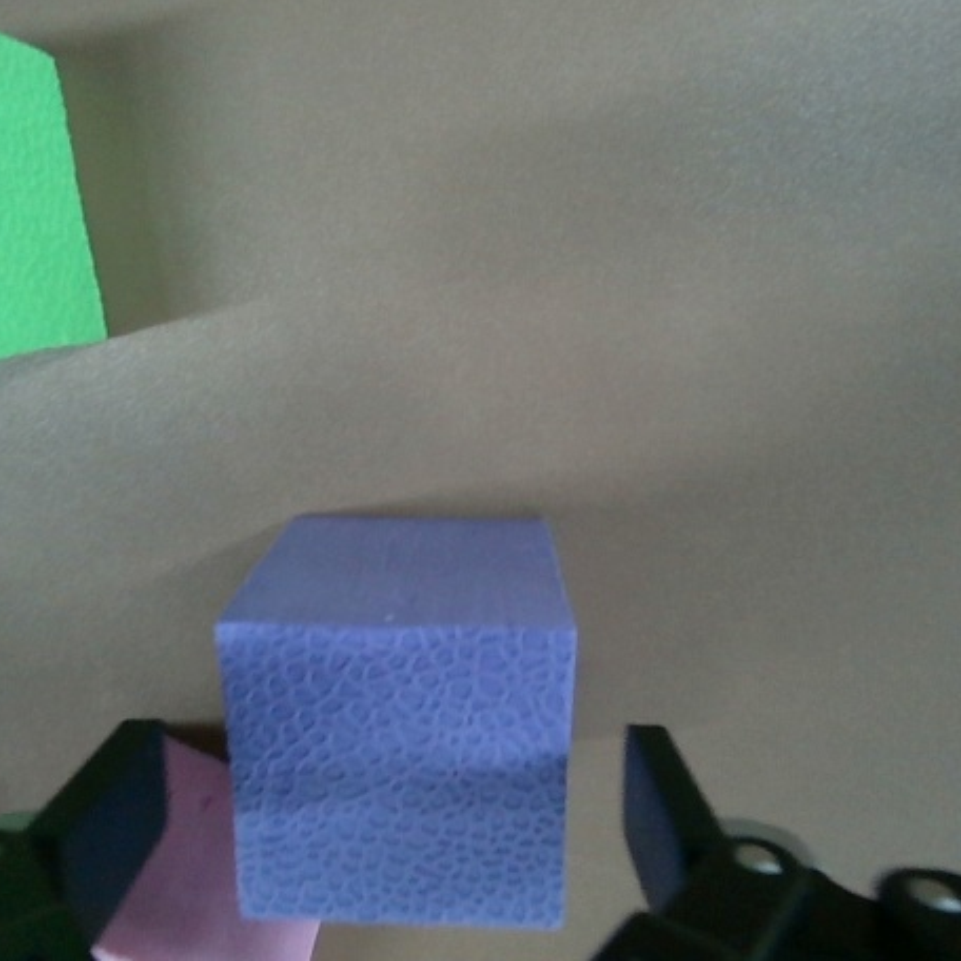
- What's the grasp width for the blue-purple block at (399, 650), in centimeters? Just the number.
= 5.7
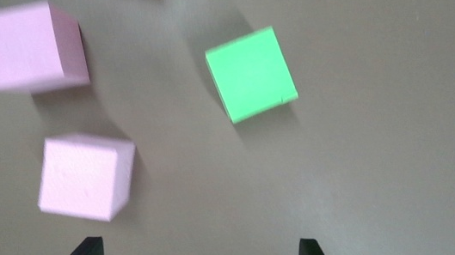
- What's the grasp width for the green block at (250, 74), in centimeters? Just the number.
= 6.0
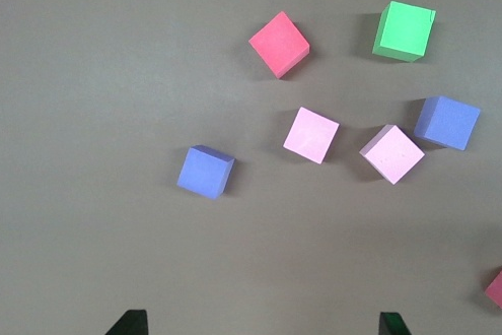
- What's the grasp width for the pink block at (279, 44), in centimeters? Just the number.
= 6.0
